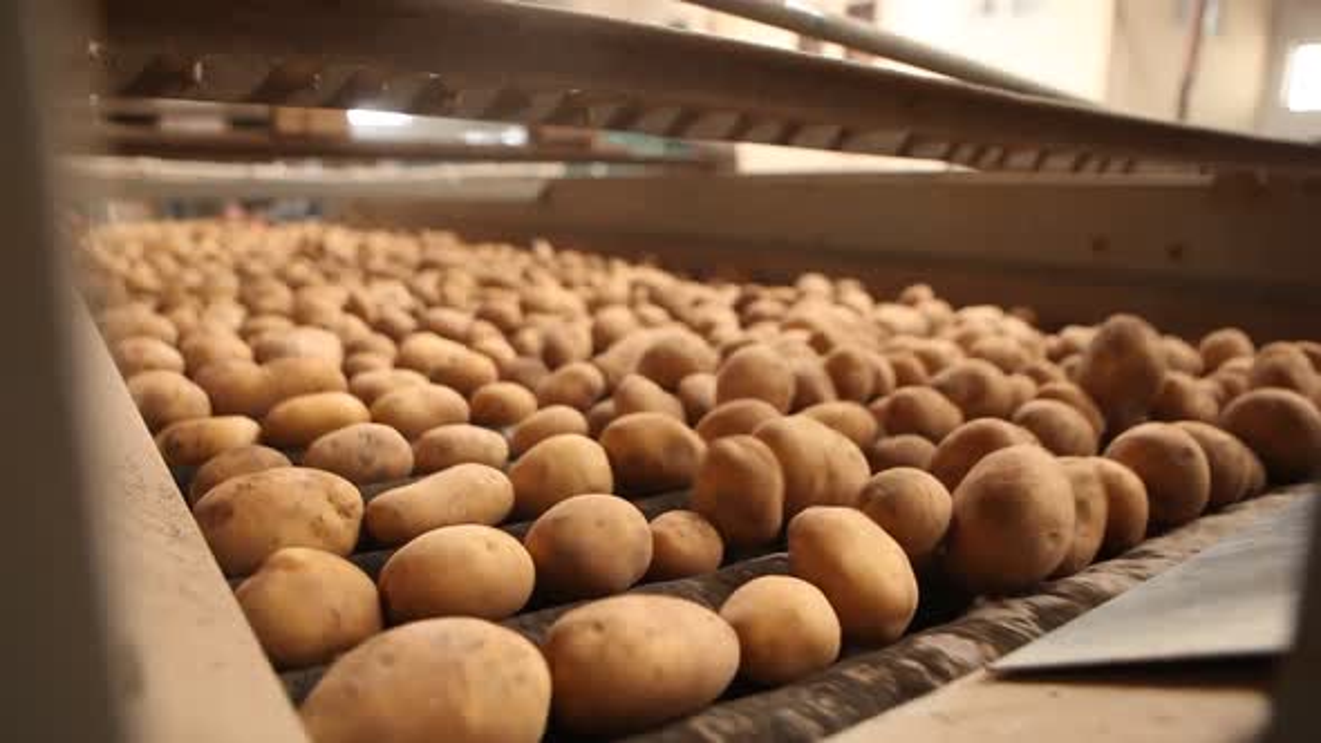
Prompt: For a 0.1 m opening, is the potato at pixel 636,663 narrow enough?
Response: Yes.

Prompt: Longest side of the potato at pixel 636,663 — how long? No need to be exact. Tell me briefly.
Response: A ruler laid along the potato at pixel 636,663 would read about 0.08 m.

